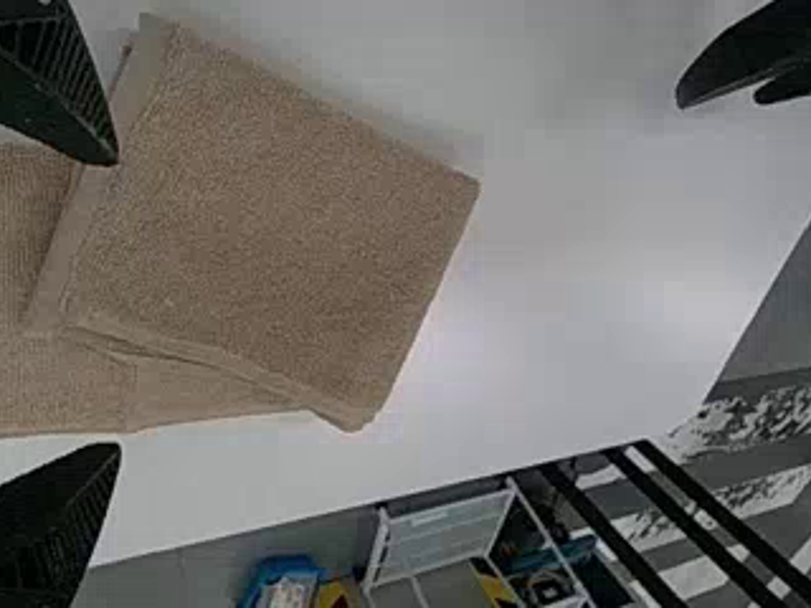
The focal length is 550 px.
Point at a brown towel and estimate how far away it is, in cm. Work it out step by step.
Position in the image: (252, 247)
Edge pixels: (85, 170), (420, 313)
Size in pixels = √((420 - 85)² + (313 - 170)²) = 364 px
Physical size ≈ 19.7 cm
Distance = focal length · physical size / size in pixels = 550 · 19.7 / 364 = 29.8 cm
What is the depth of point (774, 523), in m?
3.644
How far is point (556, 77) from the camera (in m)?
0.324
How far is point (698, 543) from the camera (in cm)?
187.1
